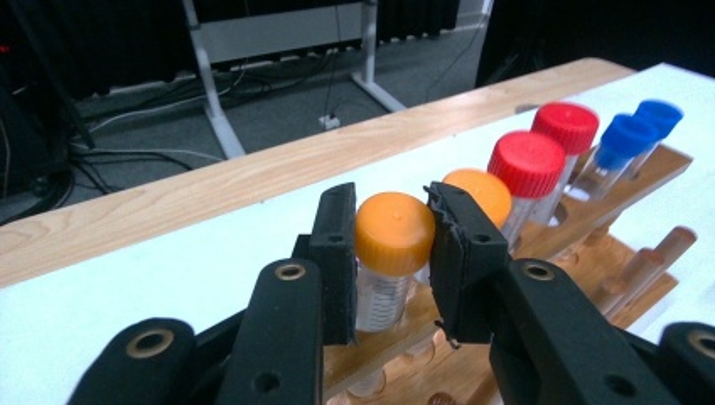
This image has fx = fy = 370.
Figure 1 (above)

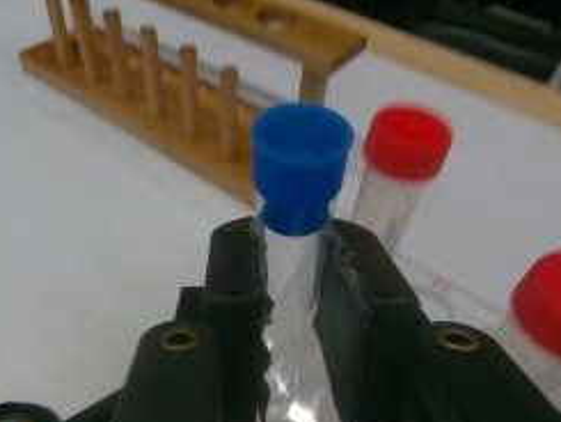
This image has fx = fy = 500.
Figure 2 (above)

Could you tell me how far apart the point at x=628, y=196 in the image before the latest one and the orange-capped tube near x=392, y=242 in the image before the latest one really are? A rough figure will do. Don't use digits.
Six inches
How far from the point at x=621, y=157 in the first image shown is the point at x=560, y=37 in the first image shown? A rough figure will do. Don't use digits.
Fifty-six inches
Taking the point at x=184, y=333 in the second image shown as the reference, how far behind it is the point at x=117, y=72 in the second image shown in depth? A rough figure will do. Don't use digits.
Nine inches
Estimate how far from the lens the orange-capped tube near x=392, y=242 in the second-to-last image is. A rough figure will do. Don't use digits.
Three inches
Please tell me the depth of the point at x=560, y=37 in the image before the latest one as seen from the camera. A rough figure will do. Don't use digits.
Fifty-one inches
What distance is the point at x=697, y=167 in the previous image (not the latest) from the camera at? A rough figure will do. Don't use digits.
Thirteen inches
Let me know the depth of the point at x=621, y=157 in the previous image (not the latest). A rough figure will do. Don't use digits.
Six inches
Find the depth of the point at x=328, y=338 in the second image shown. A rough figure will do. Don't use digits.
Three inches
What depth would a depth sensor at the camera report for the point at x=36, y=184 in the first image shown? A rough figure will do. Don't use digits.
Forty-seven inches
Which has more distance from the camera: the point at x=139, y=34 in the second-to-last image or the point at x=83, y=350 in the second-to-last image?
The point at x=139, y=34 in the second-to-last image
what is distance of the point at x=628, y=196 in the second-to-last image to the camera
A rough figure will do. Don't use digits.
Seven inches
